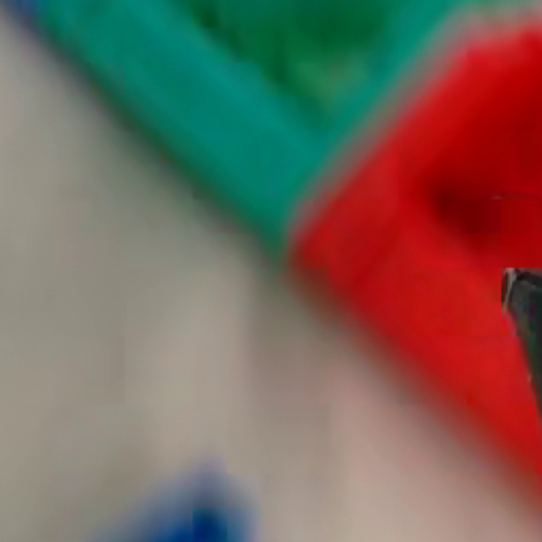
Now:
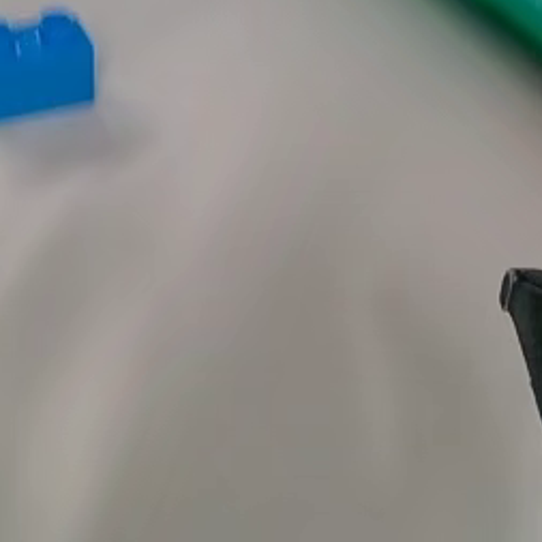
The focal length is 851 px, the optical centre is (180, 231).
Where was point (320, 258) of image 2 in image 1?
[38, 541]
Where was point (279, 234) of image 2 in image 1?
out of view
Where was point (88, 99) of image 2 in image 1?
out of view
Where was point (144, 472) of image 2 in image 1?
out of view
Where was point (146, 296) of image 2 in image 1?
out of view
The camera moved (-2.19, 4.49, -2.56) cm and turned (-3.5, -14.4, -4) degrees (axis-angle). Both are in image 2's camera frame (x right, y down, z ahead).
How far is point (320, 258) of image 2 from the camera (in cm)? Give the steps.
Match in image 1: (38, 541)
Lens distortion: small
With the camera's turn undone = (38, 541) rotated by (3.5, 14.4, 4) degrees = (235, 477)
Disparity in y = 477 - 258 = 219 px
Pixels from centre = 477 - 231 = 246 px
Depth = (focal length * move down - pixels from centre * move ahead) / disparity = (851 * 4.49 - 246 * (-2.56)) / 219 = (3820.99 - (-629.76)) / 219 = 4450.75 / 219 = 20.3 cm
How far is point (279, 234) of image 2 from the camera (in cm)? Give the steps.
Match in image 1: out of view, so can't triangulate
Depth by eye ≈ 20.6 cm
